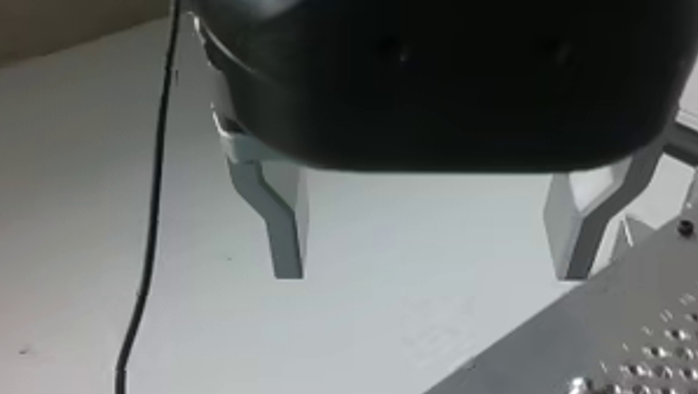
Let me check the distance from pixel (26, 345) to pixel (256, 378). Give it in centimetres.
43.8 cm
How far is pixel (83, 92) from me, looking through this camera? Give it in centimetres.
202.2 cm
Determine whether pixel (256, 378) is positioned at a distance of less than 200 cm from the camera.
yes
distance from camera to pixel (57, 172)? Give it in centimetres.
171.9 cm
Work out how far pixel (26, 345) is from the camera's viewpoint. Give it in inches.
50.8 in
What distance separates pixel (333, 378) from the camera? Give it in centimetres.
116.2 cm
